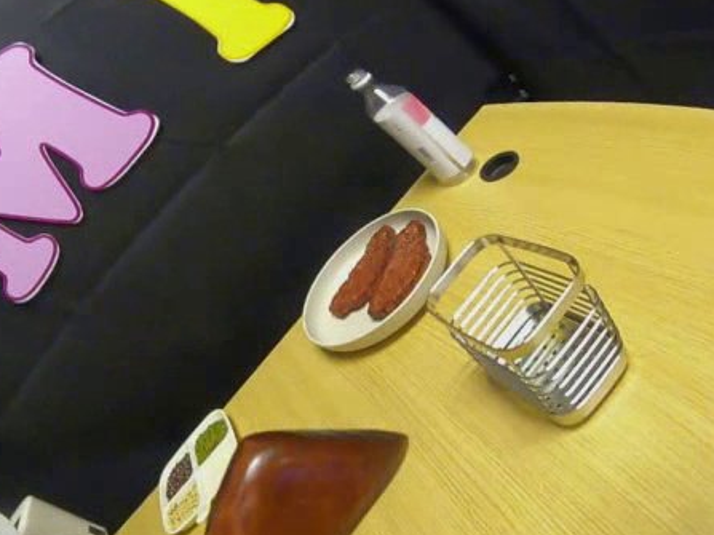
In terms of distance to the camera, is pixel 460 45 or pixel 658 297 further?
pixel 460 45

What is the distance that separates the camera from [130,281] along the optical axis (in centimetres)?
69.3

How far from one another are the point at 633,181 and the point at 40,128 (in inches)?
28.32

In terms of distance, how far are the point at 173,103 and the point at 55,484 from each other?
0.724 m

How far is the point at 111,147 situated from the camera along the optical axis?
657mm

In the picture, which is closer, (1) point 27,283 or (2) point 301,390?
(2) point 301,390

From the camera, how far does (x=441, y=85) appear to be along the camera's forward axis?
0.860 metres

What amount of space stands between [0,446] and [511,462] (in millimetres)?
753

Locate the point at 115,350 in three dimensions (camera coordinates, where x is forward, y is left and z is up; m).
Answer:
(0.694, 0.359, -0.132)

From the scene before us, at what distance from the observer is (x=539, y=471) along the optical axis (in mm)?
287

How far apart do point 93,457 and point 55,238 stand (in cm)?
40.9

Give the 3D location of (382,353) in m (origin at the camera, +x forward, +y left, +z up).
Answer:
(0.499, -0.026, -0.095)

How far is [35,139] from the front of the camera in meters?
0.608

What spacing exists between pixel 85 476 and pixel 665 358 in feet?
2.725

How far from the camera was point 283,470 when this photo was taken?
0.252 feet

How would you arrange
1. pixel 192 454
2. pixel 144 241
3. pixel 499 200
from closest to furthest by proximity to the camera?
1. pixel 499 200
2. pixel 192 454
3. pixel 144 241

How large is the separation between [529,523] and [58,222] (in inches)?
27.40

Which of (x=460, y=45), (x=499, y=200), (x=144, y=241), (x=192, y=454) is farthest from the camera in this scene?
(x=460, y=45)

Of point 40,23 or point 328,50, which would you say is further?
point 328,50

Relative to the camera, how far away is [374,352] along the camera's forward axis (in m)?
0.510

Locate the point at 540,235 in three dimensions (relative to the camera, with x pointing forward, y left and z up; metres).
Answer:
(0.455, -0.171, 0.041)

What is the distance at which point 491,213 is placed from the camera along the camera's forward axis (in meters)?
0.532

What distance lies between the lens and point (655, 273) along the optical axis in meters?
0.333
